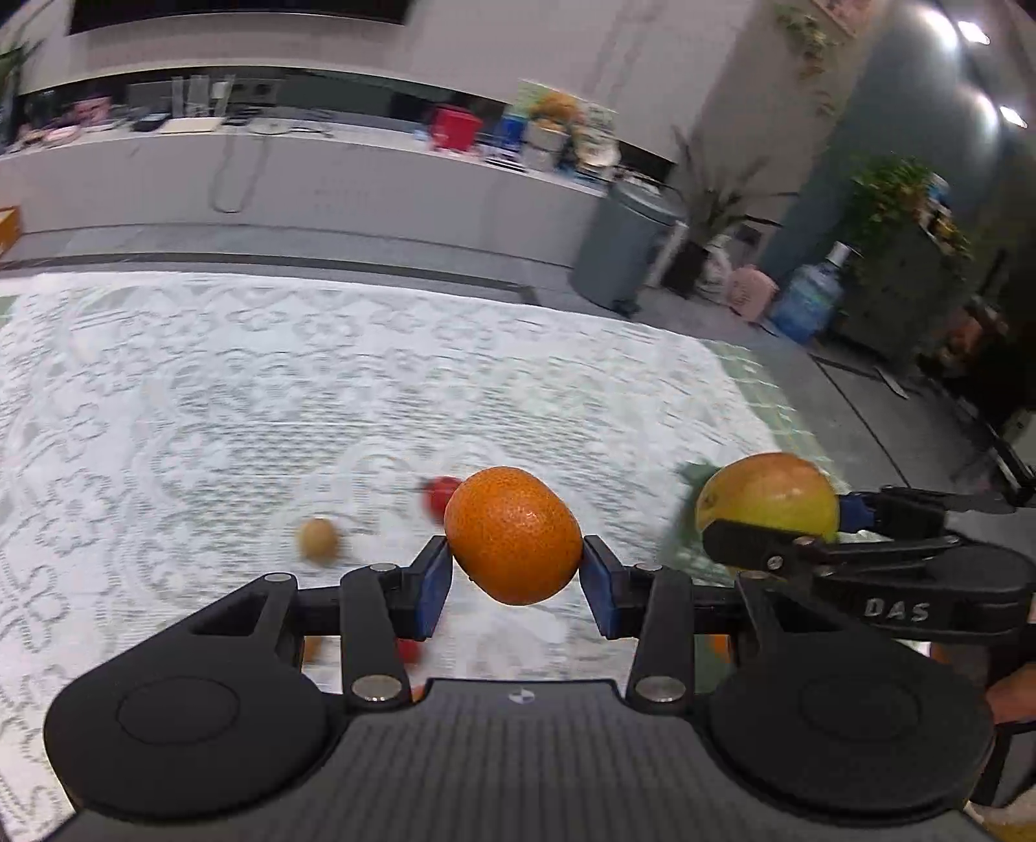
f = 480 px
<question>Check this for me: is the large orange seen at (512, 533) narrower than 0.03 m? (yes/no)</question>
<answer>No</answer>
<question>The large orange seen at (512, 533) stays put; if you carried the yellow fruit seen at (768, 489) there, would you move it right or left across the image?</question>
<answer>Left</answer>
